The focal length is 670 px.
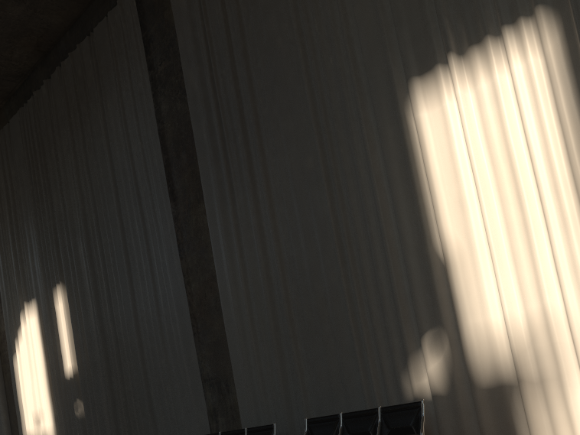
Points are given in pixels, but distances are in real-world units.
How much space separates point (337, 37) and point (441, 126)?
6.77 feet

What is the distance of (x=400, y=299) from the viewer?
7919 mm

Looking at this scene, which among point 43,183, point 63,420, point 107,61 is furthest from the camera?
point 43,183

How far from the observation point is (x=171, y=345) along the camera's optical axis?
11.4 meters

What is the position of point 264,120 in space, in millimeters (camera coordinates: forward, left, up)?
(9918, 357, 1355)

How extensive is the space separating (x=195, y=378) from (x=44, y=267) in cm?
588

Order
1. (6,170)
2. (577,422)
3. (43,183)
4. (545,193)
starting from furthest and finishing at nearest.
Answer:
(6,170) > (43,183) > (545,193) > (577,422)

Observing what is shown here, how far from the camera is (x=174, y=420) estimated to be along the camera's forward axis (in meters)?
11.3

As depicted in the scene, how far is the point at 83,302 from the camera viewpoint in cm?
1372

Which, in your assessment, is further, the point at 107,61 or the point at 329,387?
the point at 107,61

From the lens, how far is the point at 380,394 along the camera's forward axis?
26.5ft

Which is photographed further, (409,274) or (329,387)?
(329,387)

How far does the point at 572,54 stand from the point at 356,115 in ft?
9.04

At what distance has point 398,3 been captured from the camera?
824 centimetres

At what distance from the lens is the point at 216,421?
10698 mm

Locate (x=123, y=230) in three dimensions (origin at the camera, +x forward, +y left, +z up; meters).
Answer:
(12.69, 3.07, -0.26)

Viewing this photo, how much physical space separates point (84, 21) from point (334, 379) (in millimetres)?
9406

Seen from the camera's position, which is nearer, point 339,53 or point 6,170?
point 339,53

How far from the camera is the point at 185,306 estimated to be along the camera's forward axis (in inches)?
441

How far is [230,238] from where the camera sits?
10.4m

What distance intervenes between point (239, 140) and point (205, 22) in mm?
2036

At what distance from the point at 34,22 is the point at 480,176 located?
10600 mm

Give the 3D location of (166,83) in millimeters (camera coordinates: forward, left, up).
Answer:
(12086, 2096, 2240)
